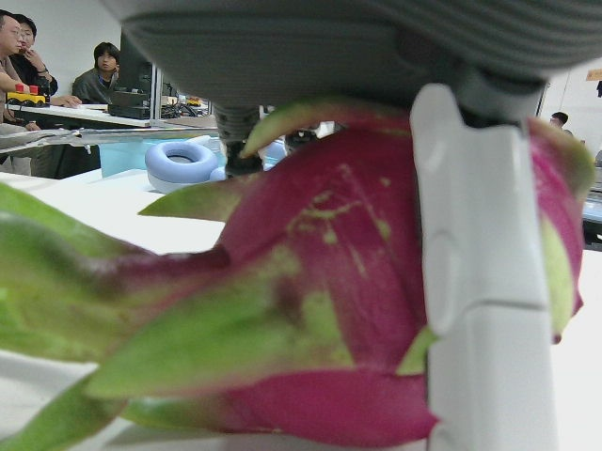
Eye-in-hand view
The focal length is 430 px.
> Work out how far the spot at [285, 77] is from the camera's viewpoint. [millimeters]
89 mm
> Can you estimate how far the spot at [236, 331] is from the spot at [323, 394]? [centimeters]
3.2 cm
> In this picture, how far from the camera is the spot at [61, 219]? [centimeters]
10.4 cm
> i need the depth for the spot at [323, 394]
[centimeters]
10.5 cm
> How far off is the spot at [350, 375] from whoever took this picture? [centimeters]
9.9 cm
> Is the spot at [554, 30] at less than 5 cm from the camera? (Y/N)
N
